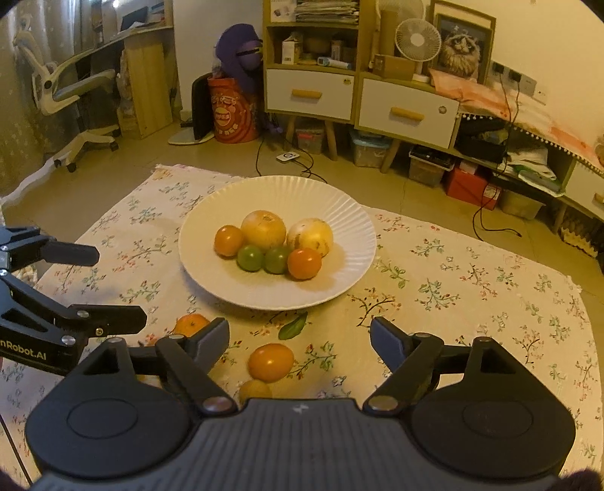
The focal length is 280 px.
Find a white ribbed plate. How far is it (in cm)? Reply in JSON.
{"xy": [296, 198], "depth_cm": 35.7}
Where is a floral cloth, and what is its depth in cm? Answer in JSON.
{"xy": [441, 282], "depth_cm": 29.3}
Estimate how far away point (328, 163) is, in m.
1.142
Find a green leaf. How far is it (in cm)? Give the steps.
Pixel: (294, 328)
Endpoints: (278, 338), (306, 320)
Apparent size = √((306 − 278)² + (338 − 320)²) = 33 px
Actual size ≈ 3.1 cm
Distance = focal length × actual size ÷ apparent size = 280 × 3.1 ÷ 33 = 26.3 cm
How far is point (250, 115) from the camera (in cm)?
122.4
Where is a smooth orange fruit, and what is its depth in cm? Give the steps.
Pixel: (305, 261)
Endpoints: (287, 264), (321, 264)
Apparent size = 321 − 287 = 34 px
Actual size ≈ 3.3 cm
Distance = focal length × actual size ÷ apparent size = 280 × 3.3 ÷ 34 = 27.2 cm
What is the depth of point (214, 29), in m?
1.096
